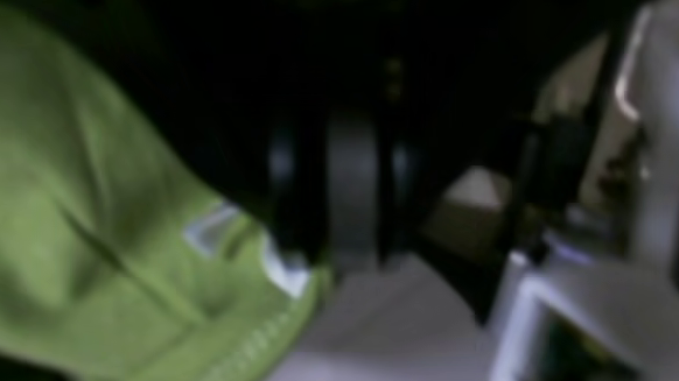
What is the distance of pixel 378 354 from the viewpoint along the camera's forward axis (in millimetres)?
315

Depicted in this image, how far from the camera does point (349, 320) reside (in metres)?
0.296

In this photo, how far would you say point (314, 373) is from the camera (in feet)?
0.987

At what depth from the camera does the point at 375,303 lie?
0.981ft
